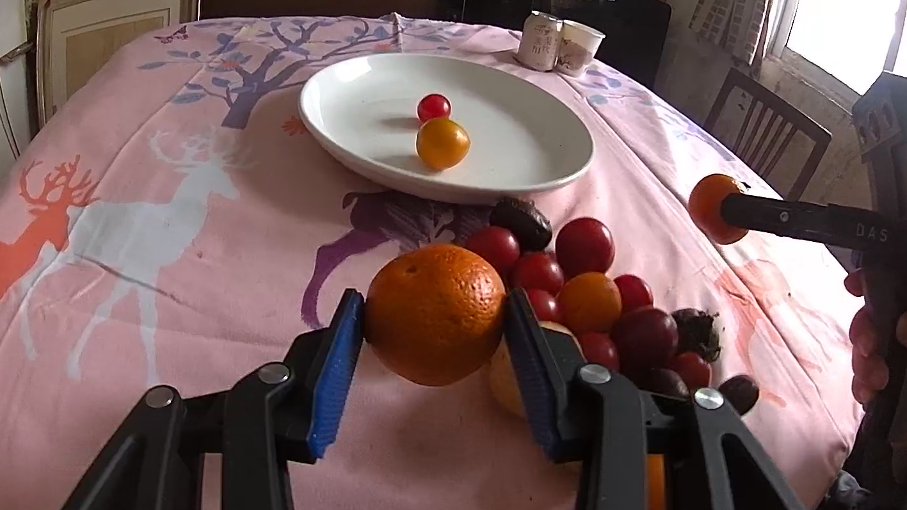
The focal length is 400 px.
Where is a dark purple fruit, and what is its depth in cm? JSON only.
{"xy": [518, 215], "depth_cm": 22.7}
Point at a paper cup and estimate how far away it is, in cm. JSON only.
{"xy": [578, 42], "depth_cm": 57.2}
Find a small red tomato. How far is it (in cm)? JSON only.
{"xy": [536, 270], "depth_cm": 20.6}
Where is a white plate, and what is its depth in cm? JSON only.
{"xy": [529, 143], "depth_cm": 36.1}
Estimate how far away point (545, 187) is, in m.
0.25
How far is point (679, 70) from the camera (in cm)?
143.9
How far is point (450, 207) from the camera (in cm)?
27.4
